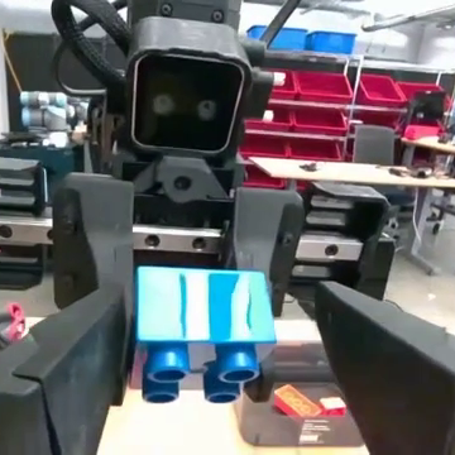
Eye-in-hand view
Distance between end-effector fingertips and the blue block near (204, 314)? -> approx. 2.1cm
